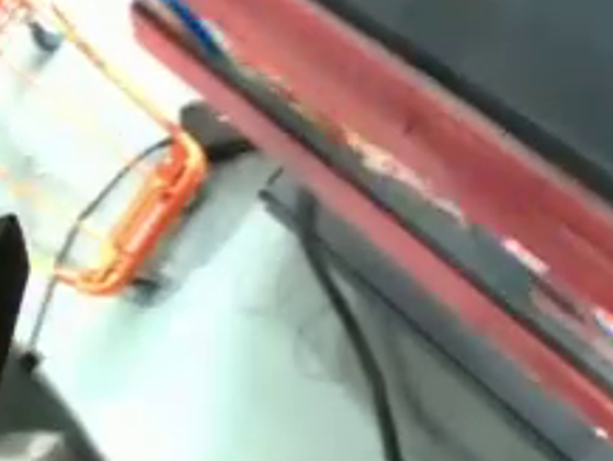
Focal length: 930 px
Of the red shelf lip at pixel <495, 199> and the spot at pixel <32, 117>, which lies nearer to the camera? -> the red shelf lip at pixel <495, 199>
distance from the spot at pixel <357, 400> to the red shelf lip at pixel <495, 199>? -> 1.221 m
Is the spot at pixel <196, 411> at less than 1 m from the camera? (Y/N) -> N
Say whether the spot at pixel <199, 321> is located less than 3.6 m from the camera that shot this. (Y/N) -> Y
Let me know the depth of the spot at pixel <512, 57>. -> 0.306 m
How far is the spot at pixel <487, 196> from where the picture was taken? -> 0.317 m
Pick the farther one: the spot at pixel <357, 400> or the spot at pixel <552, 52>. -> the spot at pixel <357, 400>
